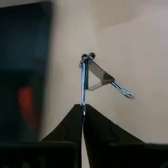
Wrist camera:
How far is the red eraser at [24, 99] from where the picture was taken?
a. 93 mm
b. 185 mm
b. 185 mm

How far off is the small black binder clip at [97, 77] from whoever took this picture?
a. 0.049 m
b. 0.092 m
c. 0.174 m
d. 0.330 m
c. 0.174 m

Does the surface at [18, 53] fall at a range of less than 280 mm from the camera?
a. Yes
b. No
a. Yes

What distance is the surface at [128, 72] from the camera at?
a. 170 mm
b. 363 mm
a. 170 mm

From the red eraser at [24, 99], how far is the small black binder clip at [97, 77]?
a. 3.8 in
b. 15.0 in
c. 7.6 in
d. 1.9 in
a. 3.8 in

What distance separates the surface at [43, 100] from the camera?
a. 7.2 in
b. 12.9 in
a. 7.2 in

